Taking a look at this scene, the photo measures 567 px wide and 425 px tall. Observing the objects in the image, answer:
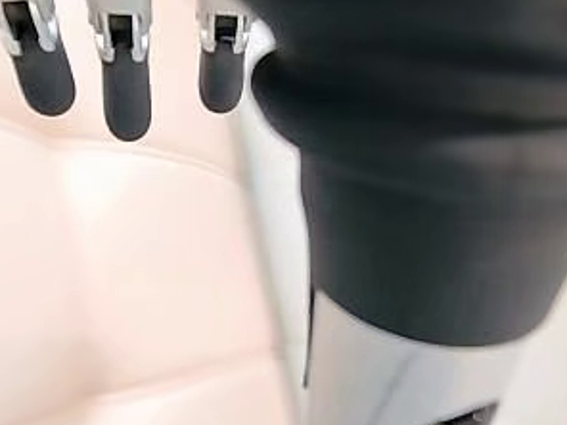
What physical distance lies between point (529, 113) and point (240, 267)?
507mm

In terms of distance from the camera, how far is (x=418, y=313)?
65 millimetres

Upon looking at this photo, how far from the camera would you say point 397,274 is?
0.063 m

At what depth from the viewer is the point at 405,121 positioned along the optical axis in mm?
56

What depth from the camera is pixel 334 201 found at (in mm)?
64

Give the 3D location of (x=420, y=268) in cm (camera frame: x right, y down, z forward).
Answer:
(1.4, 0.6, 6.2)

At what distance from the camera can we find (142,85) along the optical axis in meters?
0.175

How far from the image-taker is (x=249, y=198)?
0.621m

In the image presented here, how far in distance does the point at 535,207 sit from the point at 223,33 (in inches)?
4.68

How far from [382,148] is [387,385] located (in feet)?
0.105

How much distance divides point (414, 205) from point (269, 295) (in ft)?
1.789

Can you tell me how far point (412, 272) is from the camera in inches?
2.46

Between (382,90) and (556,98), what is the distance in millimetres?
15

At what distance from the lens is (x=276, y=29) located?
2.35 inches

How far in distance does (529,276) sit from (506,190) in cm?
1.2

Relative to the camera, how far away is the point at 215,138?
57.5 cm

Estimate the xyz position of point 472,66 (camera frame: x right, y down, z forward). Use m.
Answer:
(0.016, -0.013, 0.053)

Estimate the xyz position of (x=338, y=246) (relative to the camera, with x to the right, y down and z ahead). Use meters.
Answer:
(0.006, 0.004, 0.066)
